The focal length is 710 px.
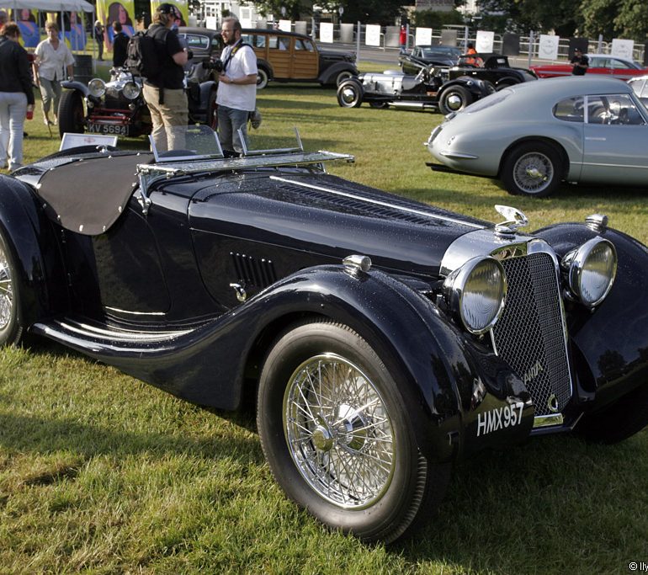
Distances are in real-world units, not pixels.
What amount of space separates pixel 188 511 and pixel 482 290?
57.2 inches

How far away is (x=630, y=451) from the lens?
3.46 metres

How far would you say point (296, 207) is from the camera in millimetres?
3352

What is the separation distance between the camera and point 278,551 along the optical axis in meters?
2.59

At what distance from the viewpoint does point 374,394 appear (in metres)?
2.60

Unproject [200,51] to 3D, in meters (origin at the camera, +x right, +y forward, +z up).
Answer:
(-3.66, 20.95, 7.00)

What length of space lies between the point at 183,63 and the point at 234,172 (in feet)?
16.8

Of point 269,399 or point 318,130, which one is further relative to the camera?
point 318,130

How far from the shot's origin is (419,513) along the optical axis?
2.45m

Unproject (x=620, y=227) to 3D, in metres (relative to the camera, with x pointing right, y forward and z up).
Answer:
(3.19, 7.57, 0.64)

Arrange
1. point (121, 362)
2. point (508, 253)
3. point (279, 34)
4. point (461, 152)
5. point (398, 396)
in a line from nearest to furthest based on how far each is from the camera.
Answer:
point (398, 396) < point (508, 253) < point (121, 362) < point (461, 152) < point (279, 34)

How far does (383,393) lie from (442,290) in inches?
21.8

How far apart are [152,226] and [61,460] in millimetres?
1244

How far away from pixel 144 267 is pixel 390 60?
112 ft

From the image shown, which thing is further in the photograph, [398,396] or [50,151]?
[50,151]

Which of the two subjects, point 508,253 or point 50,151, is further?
point 50,151

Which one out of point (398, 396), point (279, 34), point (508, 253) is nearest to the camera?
point (398, 396)

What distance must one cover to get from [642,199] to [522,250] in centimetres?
712

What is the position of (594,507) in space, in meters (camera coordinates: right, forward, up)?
(1.13, 2.95, -0.92)

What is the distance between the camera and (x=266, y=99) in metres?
19.5

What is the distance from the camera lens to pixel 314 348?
2639 millimetres

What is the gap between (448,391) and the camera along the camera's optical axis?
2355 millimetres

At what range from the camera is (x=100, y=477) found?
119 inches
